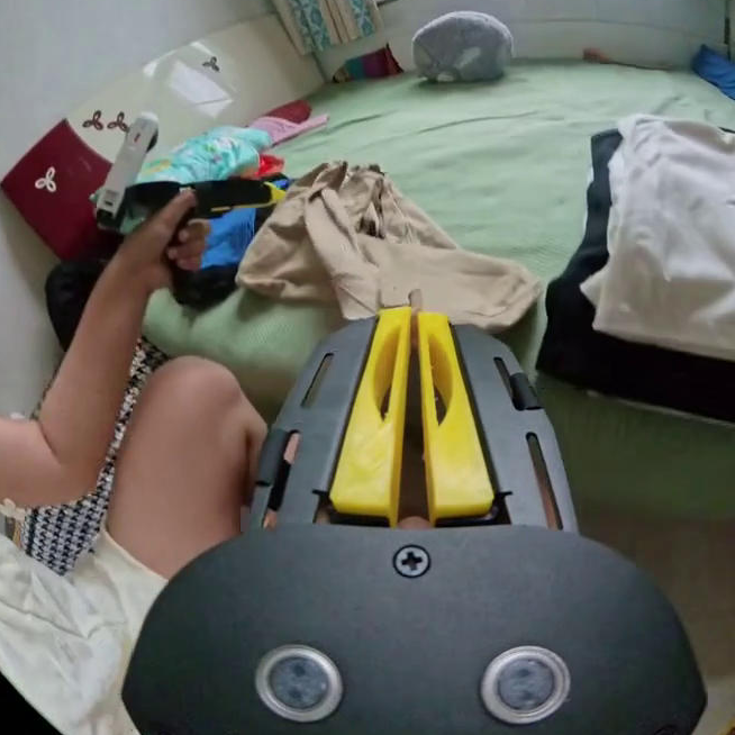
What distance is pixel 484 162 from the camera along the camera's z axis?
48.3cm

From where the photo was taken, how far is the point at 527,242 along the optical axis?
35.2cm

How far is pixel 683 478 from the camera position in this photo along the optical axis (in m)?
0.194

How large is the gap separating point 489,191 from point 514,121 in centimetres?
35.3

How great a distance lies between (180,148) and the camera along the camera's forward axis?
0.774m

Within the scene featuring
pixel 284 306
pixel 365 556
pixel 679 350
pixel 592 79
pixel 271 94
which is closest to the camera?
pixel 365 556

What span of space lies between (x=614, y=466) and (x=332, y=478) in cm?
29.9

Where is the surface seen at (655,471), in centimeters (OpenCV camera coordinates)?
(26.6, 11.3, 20.9)

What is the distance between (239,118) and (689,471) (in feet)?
5.918

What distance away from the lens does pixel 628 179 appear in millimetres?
179

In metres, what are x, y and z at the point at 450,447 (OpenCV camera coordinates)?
(0.019, 0.019, 0.072)

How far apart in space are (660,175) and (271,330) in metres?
0.543

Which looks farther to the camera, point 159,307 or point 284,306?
point 159,307

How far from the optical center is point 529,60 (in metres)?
0.851

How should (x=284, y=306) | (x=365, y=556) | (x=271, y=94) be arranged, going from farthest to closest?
(x=271, y=94), (x=284, y=306), (x=365, y=556)

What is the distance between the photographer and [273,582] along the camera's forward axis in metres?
0.050

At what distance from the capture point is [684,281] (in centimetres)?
15.2

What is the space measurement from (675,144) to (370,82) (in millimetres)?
1690

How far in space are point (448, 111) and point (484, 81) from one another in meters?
0.403

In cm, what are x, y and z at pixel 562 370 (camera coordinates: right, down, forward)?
(16.8, 0.6, 23.8)

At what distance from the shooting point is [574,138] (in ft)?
1.392

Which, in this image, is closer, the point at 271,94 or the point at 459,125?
the point at 459,125

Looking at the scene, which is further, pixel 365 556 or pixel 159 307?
pixel 159 307
